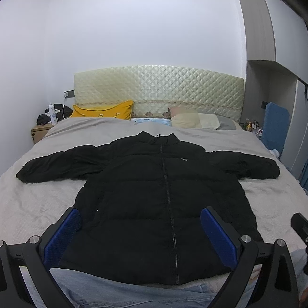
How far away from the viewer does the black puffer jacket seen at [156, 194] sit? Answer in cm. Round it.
43 centimetres or so.

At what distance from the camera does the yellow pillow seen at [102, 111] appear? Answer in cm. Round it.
Around 122 centimetres.

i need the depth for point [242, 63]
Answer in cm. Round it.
111 centimetres.

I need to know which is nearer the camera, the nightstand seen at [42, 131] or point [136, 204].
That would be point [136, 204].

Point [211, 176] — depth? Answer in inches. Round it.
It's 20 inches away.

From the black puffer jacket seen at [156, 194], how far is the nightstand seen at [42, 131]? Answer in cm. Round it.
Roughly 136 centimetres in a straight line.

